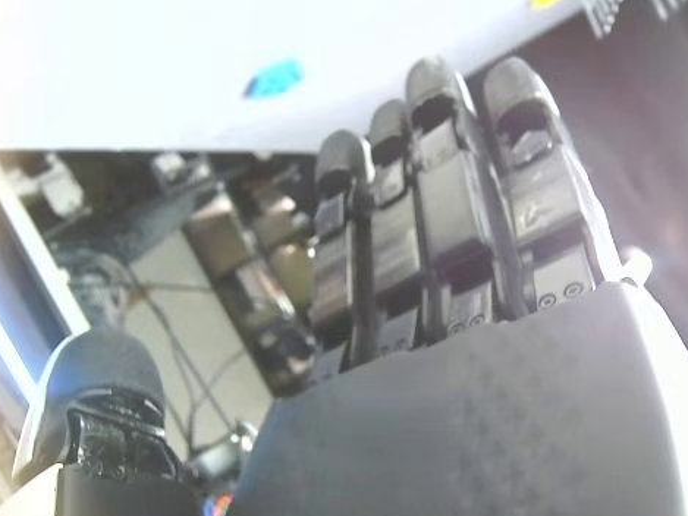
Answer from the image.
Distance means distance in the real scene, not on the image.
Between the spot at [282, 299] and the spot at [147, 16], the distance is 188.5 cm.
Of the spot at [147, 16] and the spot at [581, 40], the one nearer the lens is the spot at [147, 16].
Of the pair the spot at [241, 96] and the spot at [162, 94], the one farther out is the spot at [241, 96].
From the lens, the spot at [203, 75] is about 39.9 cm away.
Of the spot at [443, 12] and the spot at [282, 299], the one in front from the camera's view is the spot at [443, 12].
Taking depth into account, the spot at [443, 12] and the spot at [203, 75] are 29.3 cm apart.
